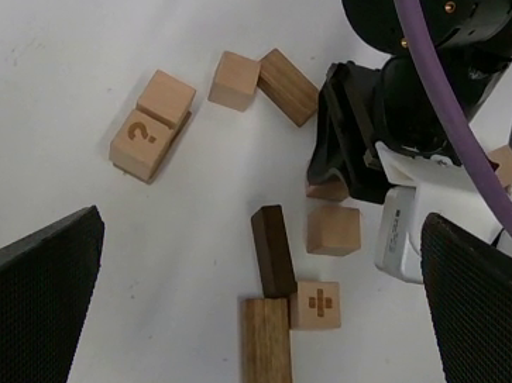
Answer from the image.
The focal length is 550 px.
If the image is cropped to the columns between its left edge and the question-mark block @ column 138, row 147's center, is the plain cube @ column 233, row 89's center inside the crop?
no
If a person described the plain cube @ column 233, row 89 as being to the left of the question-mark block @ column 138, row 147 here, did they get it right?
no
Scrolling through this picture from its lower end, which of the plain cube @ column 233, row 89 or the question-mark block @ column 138, row 147 do you come across first?
the question-mark block
